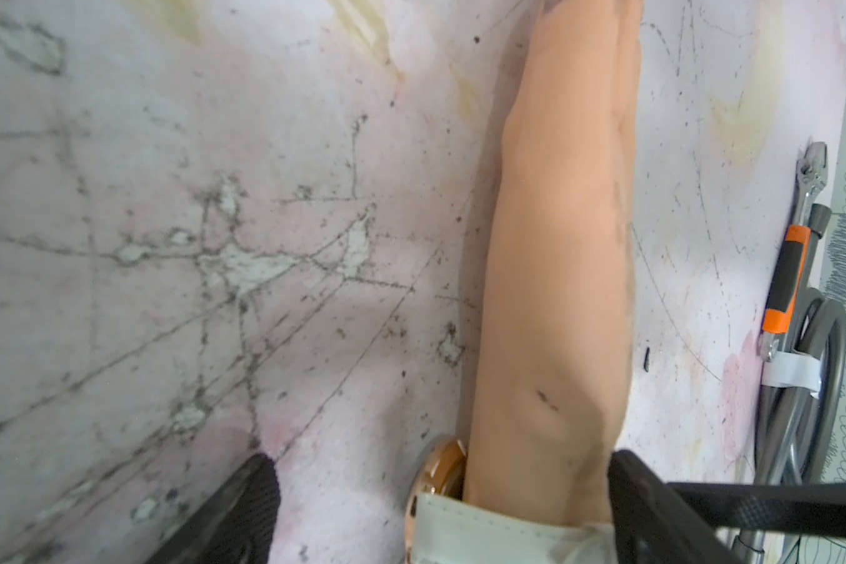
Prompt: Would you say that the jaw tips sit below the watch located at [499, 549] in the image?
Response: no

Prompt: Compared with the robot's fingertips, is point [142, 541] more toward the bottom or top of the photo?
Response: bottom

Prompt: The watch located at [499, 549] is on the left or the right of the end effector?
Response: right

